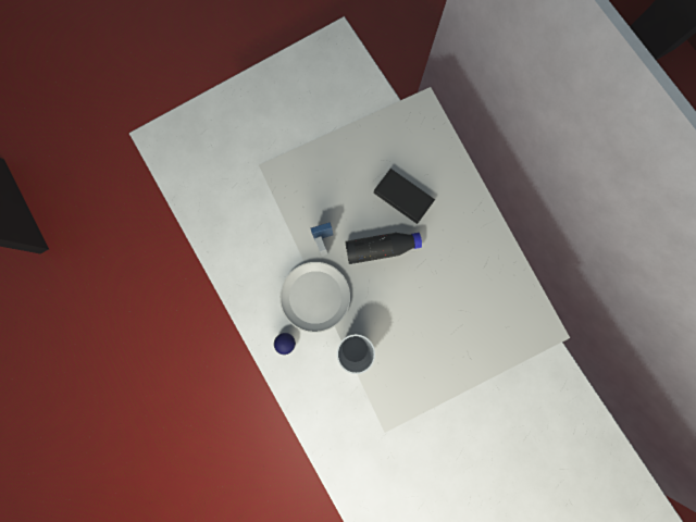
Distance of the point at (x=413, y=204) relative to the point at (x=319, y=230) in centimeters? 19.2
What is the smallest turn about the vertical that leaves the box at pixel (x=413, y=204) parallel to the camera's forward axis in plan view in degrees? 53
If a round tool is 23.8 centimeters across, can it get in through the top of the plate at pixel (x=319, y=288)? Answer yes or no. no
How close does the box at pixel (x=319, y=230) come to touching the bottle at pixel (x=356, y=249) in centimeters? 2.8
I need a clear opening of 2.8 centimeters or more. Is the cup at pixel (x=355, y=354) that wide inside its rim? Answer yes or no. yes
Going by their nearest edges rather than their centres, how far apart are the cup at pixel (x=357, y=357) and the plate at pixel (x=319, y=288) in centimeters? 2.9
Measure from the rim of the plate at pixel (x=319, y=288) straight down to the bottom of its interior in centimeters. 1.1
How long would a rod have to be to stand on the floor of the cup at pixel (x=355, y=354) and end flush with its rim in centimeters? 8.5
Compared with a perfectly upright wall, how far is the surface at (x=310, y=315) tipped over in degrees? 90
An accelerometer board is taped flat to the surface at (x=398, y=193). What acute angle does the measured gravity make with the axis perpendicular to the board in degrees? 0
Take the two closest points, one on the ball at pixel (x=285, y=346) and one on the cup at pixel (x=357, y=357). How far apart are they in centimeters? 8.2
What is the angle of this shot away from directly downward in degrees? 8
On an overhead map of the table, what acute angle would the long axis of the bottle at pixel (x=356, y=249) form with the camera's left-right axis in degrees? 10
